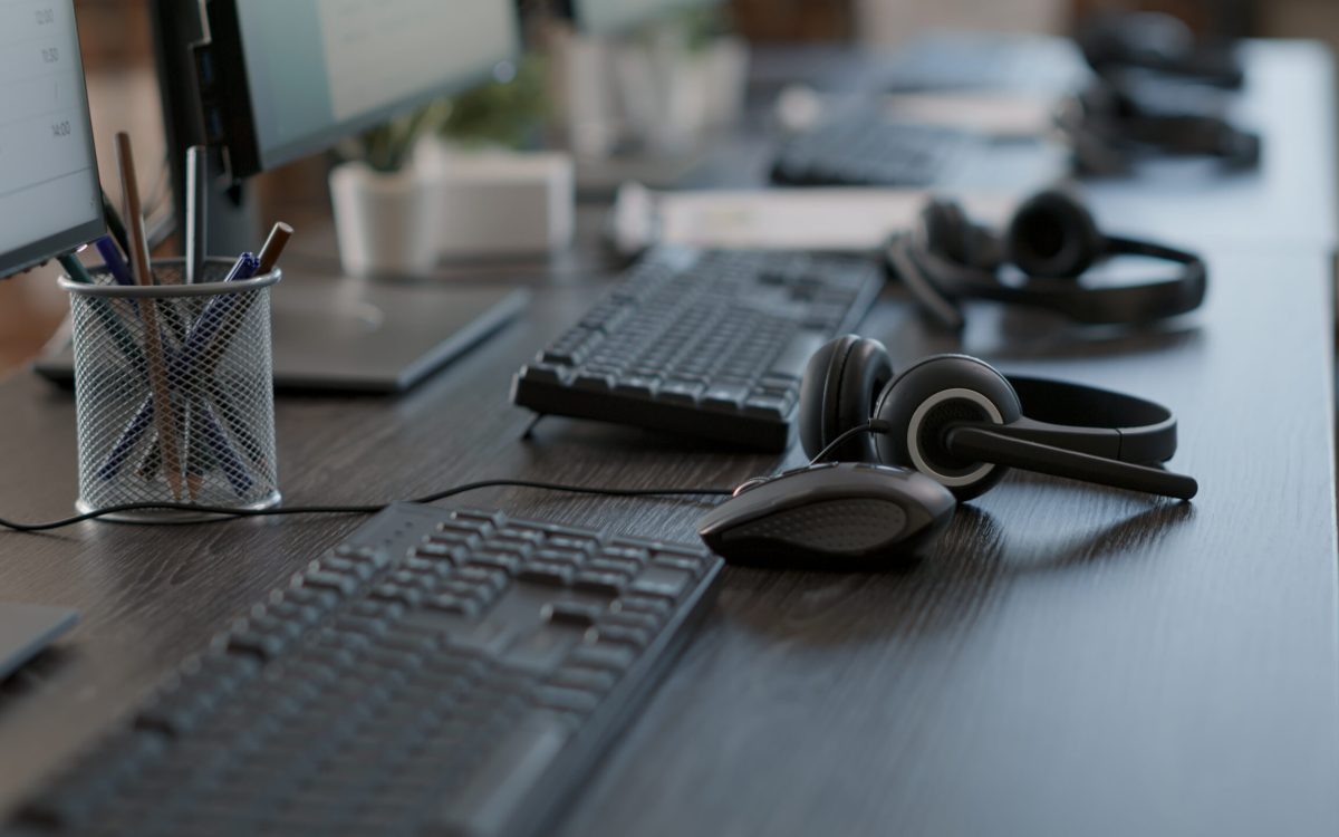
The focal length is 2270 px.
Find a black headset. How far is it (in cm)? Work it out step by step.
Location: (979, 423)
Opposite edges: (799, 394), (1174, 453)
Size in pixels = √((1174 − 799)² + (453 − 394)²) = 380 px
Actual size ≈ 17.0 cm
Distance from the camera = focal length × actual size / size in pixels = 2270 × 17.0 / 380 = 101.6 cm
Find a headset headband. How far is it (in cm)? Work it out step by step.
Location: (1063, 289)
Opposite edges: (897, 270), (1203, 292)
Size in pixels = √((1203 − 897)² + (292 − 270)²) = 307 px
Actual size ≈ 17.3 cm
Distance from the camera = focal length × actual size / size in pixels = 2270 × 17.3 / 307 = 127.9 cm
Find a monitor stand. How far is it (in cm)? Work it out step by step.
Location: (363, 329)
Opposite edges: (34, 366), (523, 306)
Size in pixels = √((523 − 34)² + (366 − 306)²) = 493 px
Actual size ≈ 27.5 cm
Distance from the camera = focal length × actual size / size in pixels = 2270 × 27.5 / 493 = 126.6 cm
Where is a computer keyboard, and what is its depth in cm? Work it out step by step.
Location: (702, 342)
Opposite edges: (511, 397), (882, 286)
Size in pixels = √((882 − 511)² + (397 − 286)²) = 387 px
Actual size ≈ 19.9 cm
Distance from the camera = focal length × actual size / size in pixels = 2270 × 19.9 / 387 = 116.7 cm
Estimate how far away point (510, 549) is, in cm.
93.0
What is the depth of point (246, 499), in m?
1.02
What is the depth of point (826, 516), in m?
0.95
